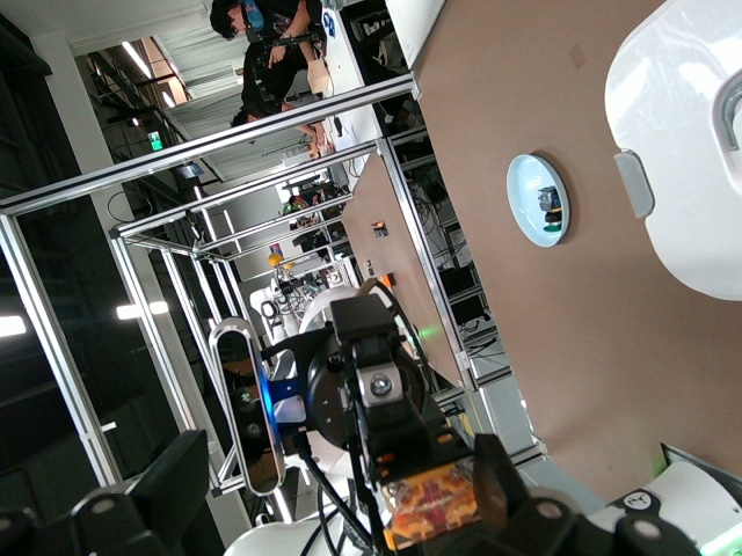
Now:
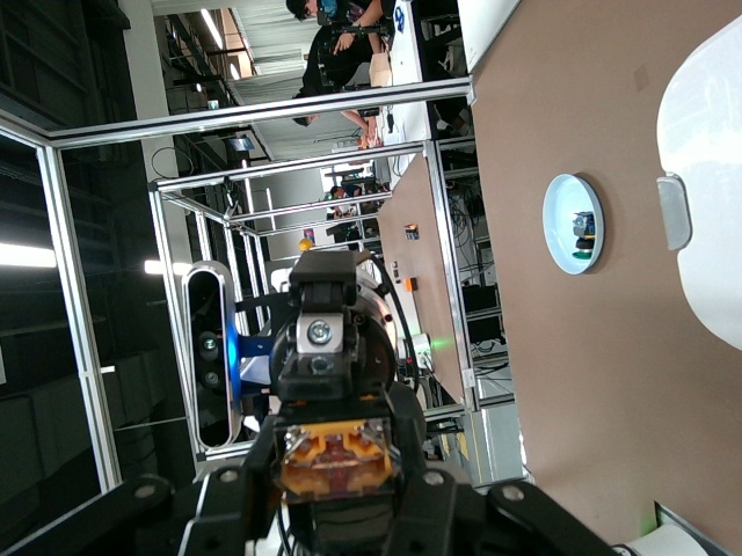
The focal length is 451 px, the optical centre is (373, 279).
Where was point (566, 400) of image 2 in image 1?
[561, 365]
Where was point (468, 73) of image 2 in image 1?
[409, 69]
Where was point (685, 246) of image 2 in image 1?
[650, 212]
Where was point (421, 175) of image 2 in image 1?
[379, 173]
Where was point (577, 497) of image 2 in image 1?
[589, 453]
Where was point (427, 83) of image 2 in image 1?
[370, 87]
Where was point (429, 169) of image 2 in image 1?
[386, 166]
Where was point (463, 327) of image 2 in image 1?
[448, 312]
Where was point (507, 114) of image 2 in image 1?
[454, 104]
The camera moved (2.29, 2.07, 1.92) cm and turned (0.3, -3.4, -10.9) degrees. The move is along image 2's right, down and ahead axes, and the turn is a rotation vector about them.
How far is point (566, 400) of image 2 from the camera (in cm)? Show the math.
Same point in image 1: (561, 365)
Lens distortion: small
Corrected for the turn = (561, 365) rotated by (-0.3, 3.4, 10.9) degrees = (573, 407)
Shift in x = 573 - 566 = 7 px, too small to triangulate
Estimated depth ≈ 98.2 cm
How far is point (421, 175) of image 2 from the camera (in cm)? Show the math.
Same point in image 1: (379, 173)
Lens distortion: small
Corrected for the turn = (379, 173) rotated by (-0.3, 3.4, 10.9) degrees = (425, 181)
Shift in y = 181 - 175 = 6 px, too small to triangulate
Estimated depth ≈ 213.1 cm
